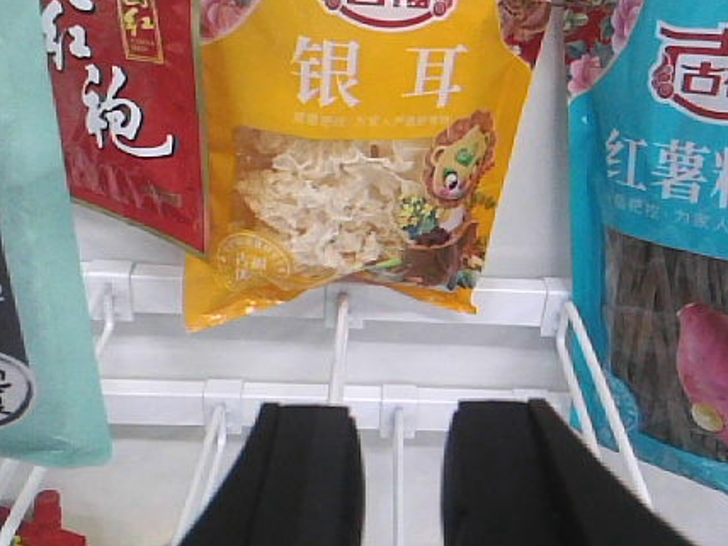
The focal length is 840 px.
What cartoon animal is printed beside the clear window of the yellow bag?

A cartoon lion

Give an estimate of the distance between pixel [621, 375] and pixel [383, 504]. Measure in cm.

24.5cm

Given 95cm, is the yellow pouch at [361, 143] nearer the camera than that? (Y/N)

Y

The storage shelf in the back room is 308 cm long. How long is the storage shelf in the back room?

308 cm

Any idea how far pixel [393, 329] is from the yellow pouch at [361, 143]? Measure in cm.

18.8cm

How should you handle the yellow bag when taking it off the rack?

Grip it gently and avoid squeezing the middle, so the brittle dried contents don't get crushed.

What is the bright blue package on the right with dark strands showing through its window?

It is a bag of dried sweet potato noodles.

